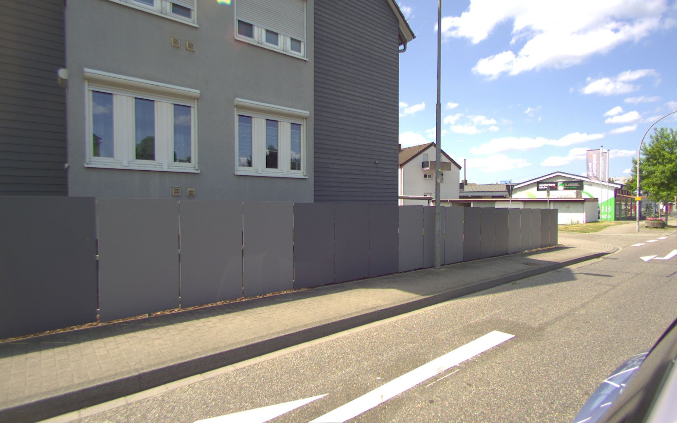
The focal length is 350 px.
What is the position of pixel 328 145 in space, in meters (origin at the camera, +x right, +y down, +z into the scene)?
(-0.16, -1.73, 10.09)

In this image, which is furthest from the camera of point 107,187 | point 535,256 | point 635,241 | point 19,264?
point 635,241

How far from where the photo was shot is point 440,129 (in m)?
8.16

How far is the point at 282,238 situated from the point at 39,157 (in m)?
4.54

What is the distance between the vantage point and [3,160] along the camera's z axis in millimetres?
5857

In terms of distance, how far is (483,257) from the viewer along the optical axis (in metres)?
10.0

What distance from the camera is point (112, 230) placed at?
13.6 feet

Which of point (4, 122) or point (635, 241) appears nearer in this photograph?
point (4, 122)

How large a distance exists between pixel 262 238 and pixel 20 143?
454 cm

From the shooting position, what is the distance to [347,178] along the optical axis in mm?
10555

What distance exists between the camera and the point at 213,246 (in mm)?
4941

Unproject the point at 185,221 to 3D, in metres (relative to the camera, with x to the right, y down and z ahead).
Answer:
(-1.98, 0.18, 4.68)

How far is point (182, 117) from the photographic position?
22.3ft

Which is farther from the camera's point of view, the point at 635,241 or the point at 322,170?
the point at 635,241

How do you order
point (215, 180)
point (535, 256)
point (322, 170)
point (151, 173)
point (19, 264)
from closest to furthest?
1. point (19, 264)
2. point (151, 173)
3. point (215, 180)
4. point (322, 170)
5. point (535, 256)

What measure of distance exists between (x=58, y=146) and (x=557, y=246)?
15233 millimetres

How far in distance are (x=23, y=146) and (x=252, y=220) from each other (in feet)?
14.1

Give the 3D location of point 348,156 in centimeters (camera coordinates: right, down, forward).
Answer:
(43, -147, 1051)

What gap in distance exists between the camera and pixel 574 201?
33.8 meters

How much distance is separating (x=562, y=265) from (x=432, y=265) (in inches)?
165

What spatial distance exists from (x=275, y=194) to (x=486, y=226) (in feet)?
20.1

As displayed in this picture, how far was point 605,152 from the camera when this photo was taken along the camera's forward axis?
117 ft
